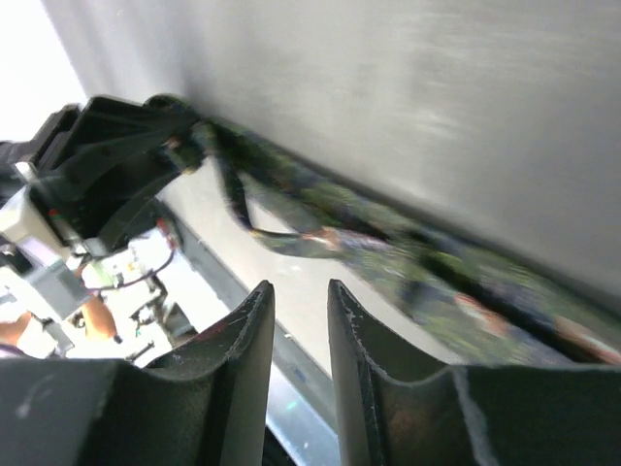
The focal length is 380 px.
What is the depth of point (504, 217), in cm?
13.6
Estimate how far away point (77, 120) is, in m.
0.257
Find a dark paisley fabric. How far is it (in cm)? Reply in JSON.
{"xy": [497, 313], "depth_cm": 15.6}
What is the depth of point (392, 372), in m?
0.067
